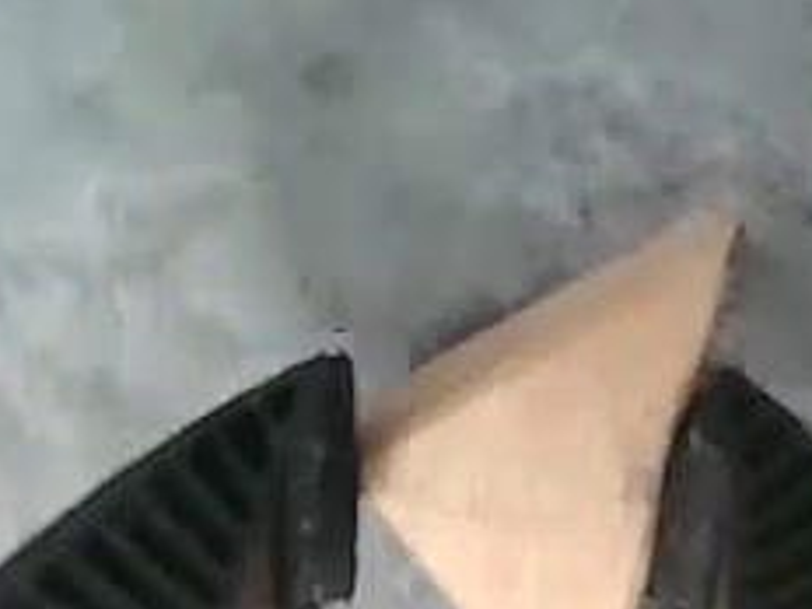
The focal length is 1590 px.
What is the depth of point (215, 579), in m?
0.102
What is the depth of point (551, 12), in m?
0.122
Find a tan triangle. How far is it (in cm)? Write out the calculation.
Position in the image: (516, 460)
Edge pixels: (365, 418), (657, 493)
Apparent span = √((657 − 365)² + (493 − 418)²) = 301 px
Physical span ≈ 2.3 cm
Depth = focal length × physical span / apparent span = 1590 × 2.3 / 301 = 12.1 cm
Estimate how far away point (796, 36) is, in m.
0.120
